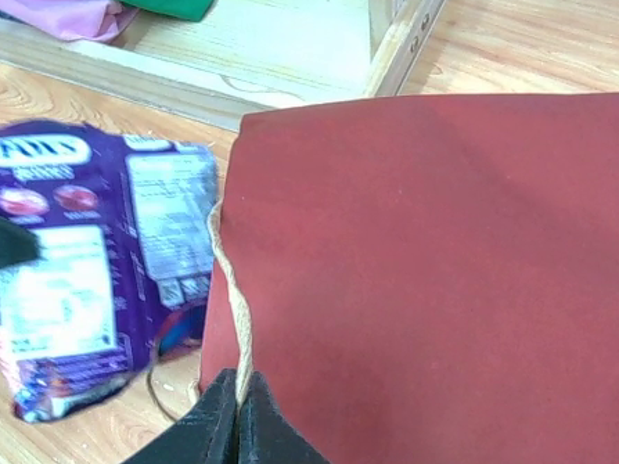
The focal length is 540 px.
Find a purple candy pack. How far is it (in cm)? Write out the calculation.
Location: (117, 207)
Edges: (77, 126), (130, 377)
Apparent size = √((130 − 77)² + (377 − 126)²) = 257 px
Physical size ≈ 12.2 cm
Distance = focal length × physical size / apparent size = 540 × 12.2 / 257 = 25.6 cm
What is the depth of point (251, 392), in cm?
12.3
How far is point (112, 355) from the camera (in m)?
0.260
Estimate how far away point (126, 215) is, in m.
0.261
